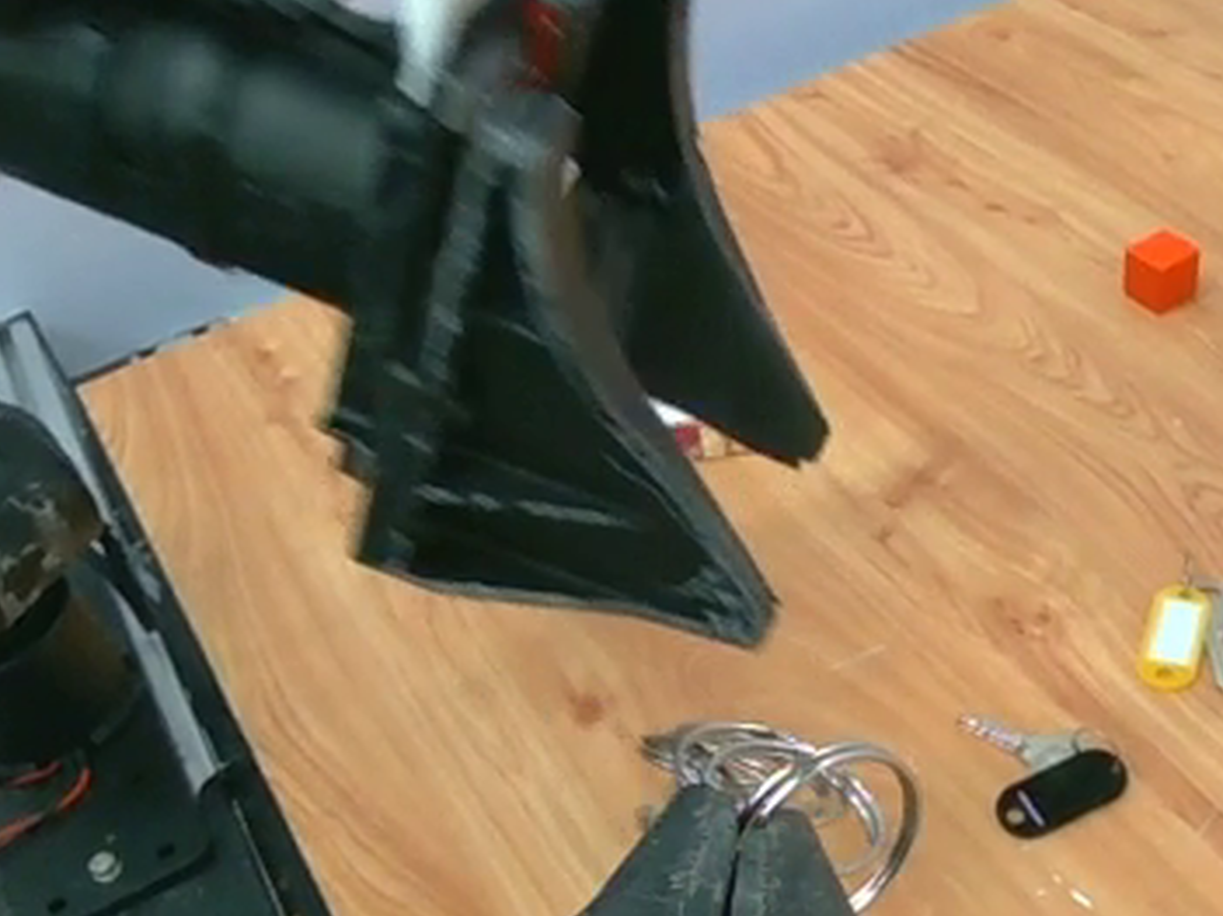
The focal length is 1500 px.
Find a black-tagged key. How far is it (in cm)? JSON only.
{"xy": [1078, 788], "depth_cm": 51.5}
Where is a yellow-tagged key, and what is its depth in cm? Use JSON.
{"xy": [1168, 660], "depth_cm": 54.8}
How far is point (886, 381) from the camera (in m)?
0.680
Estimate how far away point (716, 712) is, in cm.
56.2
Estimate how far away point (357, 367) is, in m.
0.294
